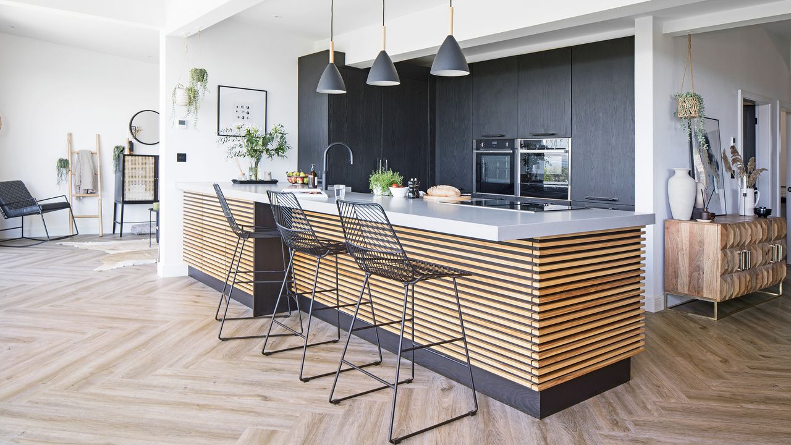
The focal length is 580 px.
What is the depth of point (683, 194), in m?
4.45
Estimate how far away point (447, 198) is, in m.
3.69
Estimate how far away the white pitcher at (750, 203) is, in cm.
505.9
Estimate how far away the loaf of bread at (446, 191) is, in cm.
376.8
